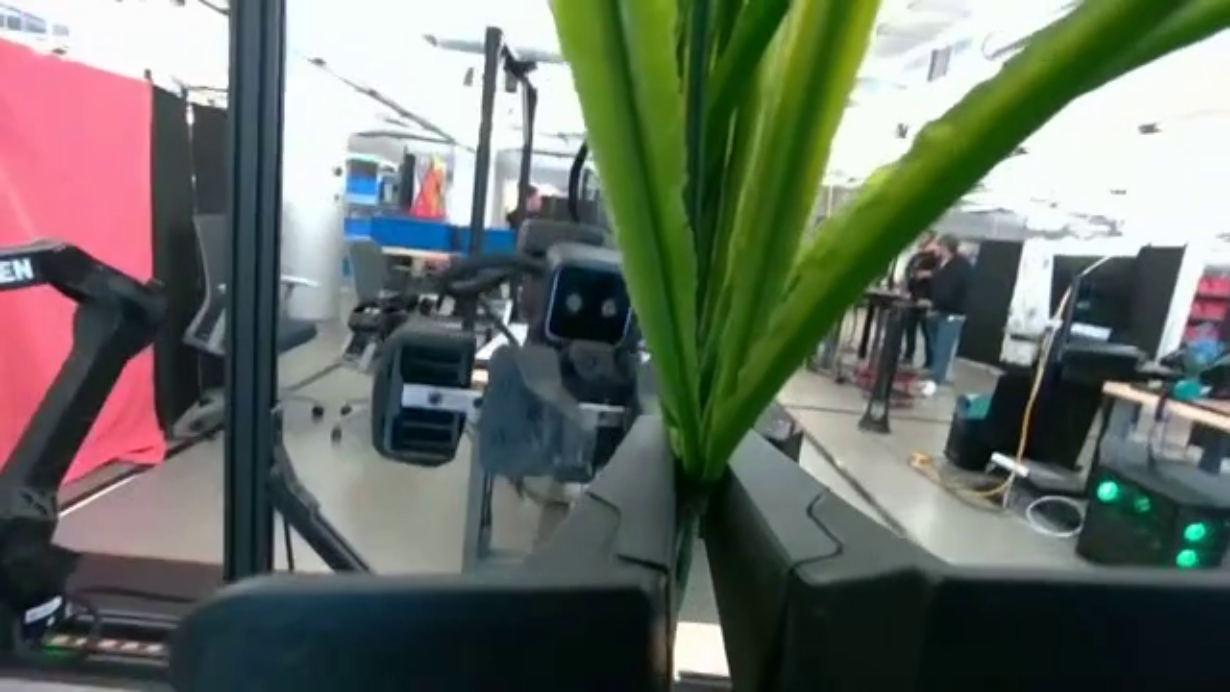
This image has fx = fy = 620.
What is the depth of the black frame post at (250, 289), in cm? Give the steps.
Real size ≈ 4.2 cm
Endpoints: (227, 289), (277, 290)
Size in pixels = √((277 − 227)² + (290 − 289)²) = 50 px
Depth = focal length × real size / size in pixels = 620 × 4.2 / 50 = 52.1 cm
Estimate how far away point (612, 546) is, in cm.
6.2
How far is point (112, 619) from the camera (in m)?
0.668
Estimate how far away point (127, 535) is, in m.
2.256
